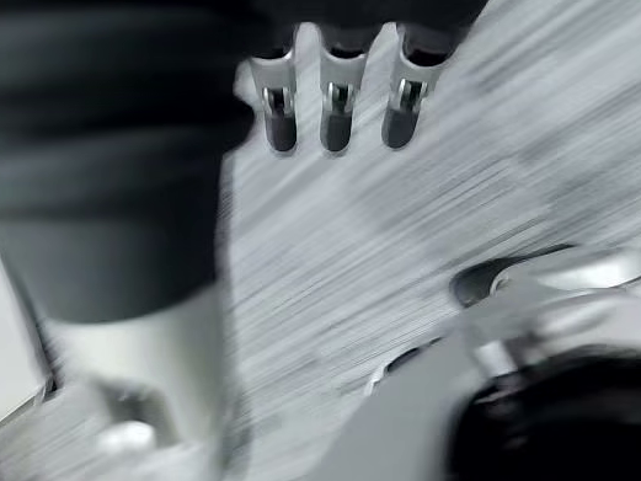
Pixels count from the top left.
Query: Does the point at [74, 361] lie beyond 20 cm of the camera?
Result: No.
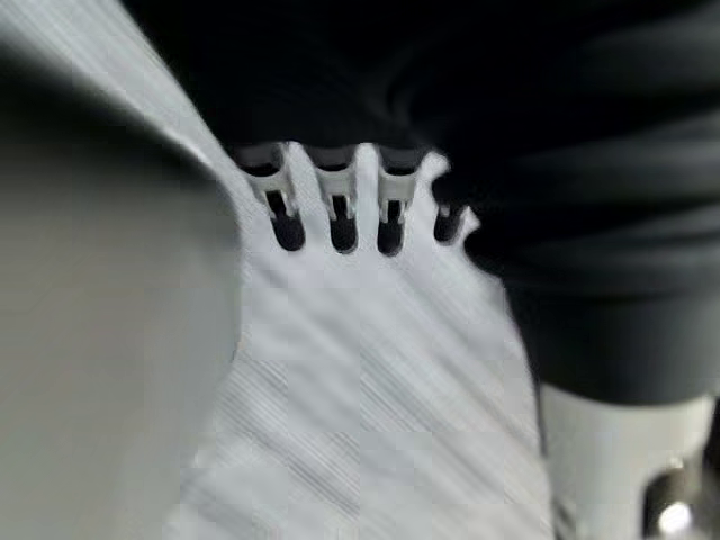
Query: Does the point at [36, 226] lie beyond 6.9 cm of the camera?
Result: Yes.
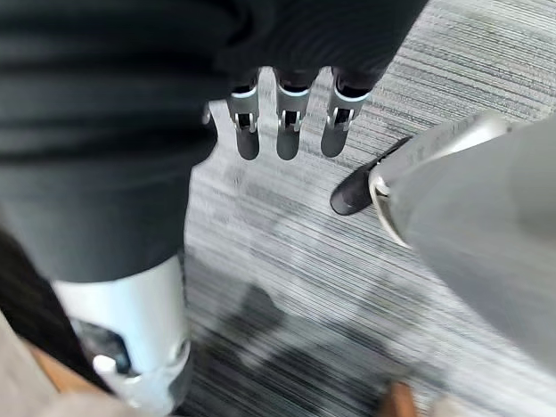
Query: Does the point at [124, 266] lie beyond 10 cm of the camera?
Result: No.
